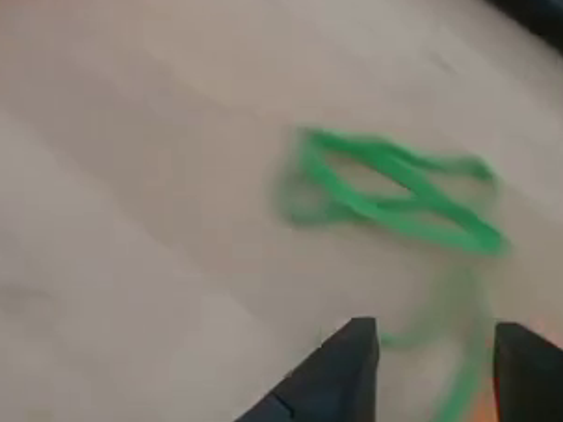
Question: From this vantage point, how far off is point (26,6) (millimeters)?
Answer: Around 237 mm.

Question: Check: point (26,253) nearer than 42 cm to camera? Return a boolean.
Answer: true

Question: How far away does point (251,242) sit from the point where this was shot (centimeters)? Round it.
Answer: It's about 20 cm away.

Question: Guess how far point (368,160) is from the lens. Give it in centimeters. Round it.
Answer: Roughly 21 cm from the viewpoint.

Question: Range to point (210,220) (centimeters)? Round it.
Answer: Depth: 21 cm.

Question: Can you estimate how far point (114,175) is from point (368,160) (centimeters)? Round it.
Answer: Somewhere around 9 cm.

